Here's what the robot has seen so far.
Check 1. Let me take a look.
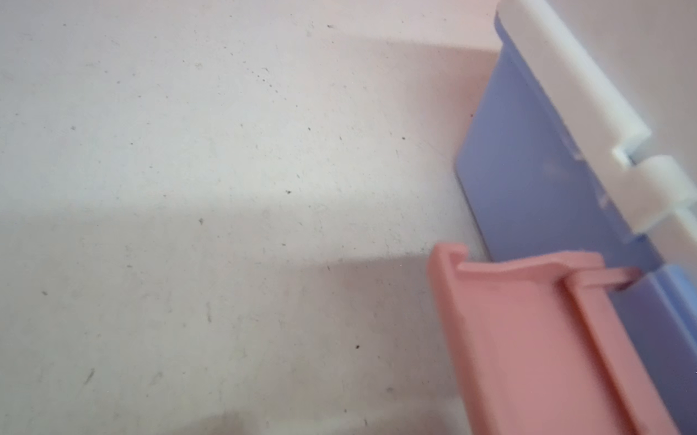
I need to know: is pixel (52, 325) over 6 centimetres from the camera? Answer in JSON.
{"result": true}
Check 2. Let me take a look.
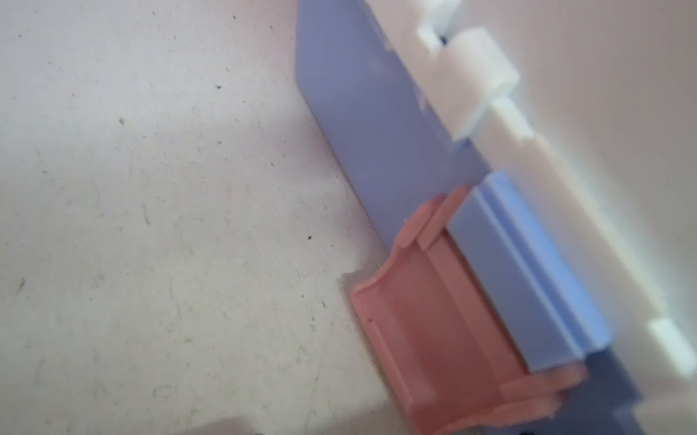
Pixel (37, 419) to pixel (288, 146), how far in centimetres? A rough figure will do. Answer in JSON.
{"result_cm": 10}
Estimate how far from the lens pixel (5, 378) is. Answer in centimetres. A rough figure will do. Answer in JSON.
{"result_cm": 10}
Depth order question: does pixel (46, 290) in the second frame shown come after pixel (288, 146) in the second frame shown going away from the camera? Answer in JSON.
{"result": false}
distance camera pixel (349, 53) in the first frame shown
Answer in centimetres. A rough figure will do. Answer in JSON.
{"result_cm": 24}
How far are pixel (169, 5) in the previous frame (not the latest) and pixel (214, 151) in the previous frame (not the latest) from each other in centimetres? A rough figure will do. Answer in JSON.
{"result_cm": 11}
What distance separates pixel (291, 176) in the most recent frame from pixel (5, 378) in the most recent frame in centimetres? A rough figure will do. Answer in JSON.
{"result_cm": 9}
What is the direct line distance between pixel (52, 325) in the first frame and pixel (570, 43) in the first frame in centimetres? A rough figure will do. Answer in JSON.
{"result_cm": 17}
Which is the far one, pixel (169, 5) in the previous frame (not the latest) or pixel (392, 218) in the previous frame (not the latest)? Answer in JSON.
{"result": "pixel (169, 5) in the previous frame (not the latest)"}
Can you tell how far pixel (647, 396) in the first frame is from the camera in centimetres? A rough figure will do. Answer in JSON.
{"result_cm": 6}
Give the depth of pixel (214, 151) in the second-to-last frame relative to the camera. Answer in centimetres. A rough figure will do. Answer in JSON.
{"result_cm": 17}
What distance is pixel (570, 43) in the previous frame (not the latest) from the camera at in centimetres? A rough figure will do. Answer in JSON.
{"result_cm": 10}
